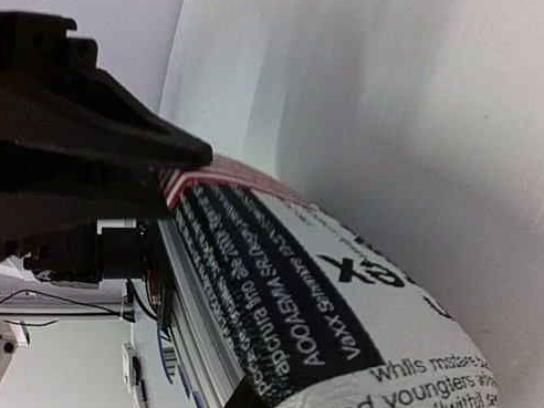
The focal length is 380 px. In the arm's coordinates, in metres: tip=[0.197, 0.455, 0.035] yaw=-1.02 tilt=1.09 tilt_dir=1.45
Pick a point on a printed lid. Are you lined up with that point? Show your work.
Printed lid: at (325, 301)
Spot straight below the gripper: (413, 355)
Error right in the picture ≈ 0.024 m (measured parallel to the ground, though from here the point appears left of the landing spot)
Error up in the picture ≈ 0.028 m
Picture right, in the arm's axes = (cos(yaw), sin(yaw)) = (cos(-1.02), sin(-1.02)) = (0.523, -0.852)
Picture up, in the arm's axes = (-sin(yaw), cos(yaw)) = (0.852, 0.523)
Move = error right × picture right + error up × picture up = 0.024 × (0.523, -0.852) + 0.028 × (0.852, 0.523) = (0.036, -0.006) m
Target = tip + move = (0.197, 0.455) + (0.036, -0.006) = (0.233, 0.449) m
Length of the move = √(0.036² + (-0.006)²) = 0.036 m
Lined up (within 0.02 m)? 0.036 ≥ 0.02, so no
